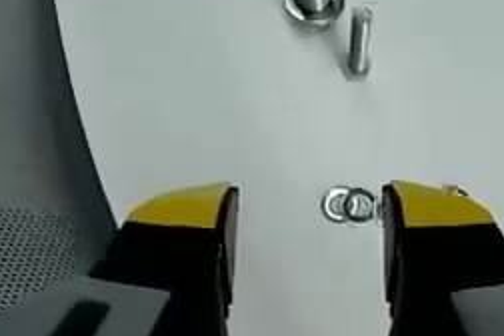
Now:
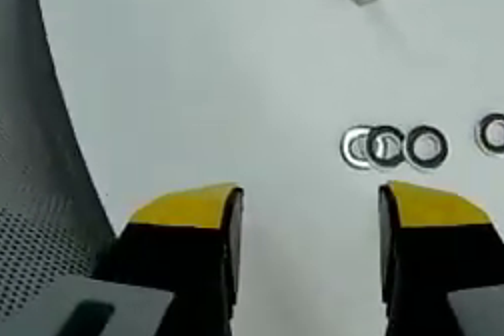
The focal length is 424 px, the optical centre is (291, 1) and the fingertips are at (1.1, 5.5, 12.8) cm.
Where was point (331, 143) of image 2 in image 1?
[314, 199]
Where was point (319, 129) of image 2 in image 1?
[304, 185]
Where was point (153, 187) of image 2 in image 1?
[150, 187]
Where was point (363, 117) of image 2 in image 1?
[342, 179]
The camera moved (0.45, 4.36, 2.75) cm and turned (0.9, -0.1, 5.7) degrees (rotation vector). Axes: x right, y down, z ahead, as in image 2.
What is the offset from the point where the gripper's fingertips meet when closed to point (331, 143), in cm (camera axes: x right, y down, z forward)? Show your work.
In image 1: (314, 199)
Lens distortion: too large to triangulate
Depth ≈ 17.7 cm
Right of the camera ≈ 1.7 cm
Down from the camera ≈ 6.2 cm
Offset = (right, down, depth) - fingertips = (1.7, 6.2, 17.7) - (1.1, 5.5, 12.8) = (0.6, 0.7, 4.9) cm
Between the fingers? no
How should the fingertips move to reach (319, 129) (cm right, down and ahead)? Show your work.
In image 1: (304, 185)
Lens distortion: too large to triangulate
Depth ≈ 18.1 cm
Right of the camera = (x - centre x) * depth / focal length = (319 - 291) * 18.1 / 424 = 1.2 cm
Down from the camera = (y - centre y) * depth / focal length = (129 - 1) * 18.1 / 424 = 5.5 cm
Offset = (right, down, depth) - fingertips = (1.2, 5.5, 18.1) - (1.1, 5.5, 12.8) = (0.1, 0.0, 5.3) cm
Between the fingers? no
